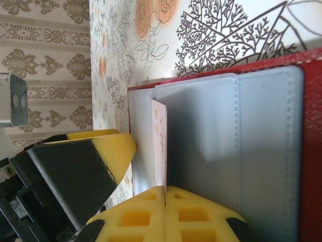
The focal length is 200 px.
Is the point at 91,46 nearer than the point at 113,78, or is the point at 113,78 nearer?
the point at 113,78

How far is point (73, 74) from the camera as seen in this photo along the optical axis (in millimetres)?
528

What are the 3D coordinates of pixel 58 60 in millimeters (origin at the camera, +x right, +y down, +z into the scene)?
(-270, -156, 504)

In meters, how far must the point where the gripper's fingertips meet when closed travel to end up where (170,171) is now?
0.022

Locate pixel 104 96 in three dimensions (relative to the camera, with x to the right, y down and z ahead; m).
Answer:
(-0.098, -0.042, 0.331)

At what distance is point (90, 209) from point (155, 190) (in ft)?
0.206

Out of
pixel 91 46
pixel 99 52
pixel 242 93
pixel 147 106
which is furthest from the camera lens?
pixel 91 46

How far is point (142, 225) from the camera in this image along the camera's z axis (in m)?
0.072

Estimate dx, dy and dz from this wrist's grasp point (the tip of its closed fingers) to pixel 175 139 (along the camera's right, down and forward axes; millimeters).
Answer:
(6, -25, 16)

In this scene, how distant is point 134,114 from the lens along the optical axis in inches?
6.31

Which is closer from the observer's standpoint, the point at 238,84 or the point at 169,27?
the point at 238,84

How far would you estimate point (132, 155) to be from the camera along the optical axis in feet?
0.492

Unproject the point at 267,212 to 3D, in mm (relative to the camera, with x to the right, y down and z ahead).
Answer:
(33, 29, 61)

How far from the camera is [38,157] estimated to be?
0.113 m

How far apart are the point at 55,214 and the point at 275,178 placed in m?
0.127

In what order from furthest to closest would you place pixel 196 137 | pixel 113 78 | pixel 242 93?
1. pixel 113 78
2. pixel 196 137
3. pixel 242 93

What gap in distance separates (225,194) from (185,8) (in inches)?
3.55

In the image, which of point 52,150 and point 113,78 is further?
point 113,78

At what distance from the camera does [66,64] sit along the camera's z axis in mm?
514

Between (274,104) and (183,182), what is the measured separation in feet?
0.209

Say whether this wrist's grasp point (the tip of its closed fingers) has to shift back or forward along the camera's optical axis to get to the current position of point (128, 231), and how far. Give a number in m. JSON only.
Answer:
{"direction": "back", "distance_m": 0.035}

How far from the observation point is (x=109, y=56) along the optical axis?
0.882 feet

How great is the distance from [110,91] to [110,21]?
0.297ft

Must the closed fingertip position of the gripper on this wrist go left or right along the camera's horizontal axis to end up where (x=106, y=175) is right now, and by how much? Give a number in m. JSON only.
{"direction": "left", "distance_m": 0.038}

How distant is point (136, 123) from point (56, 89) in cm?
45.5

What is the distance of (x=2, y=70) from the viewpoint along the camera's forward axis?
0.459m

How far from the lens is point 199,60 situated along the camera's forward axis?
92 mm
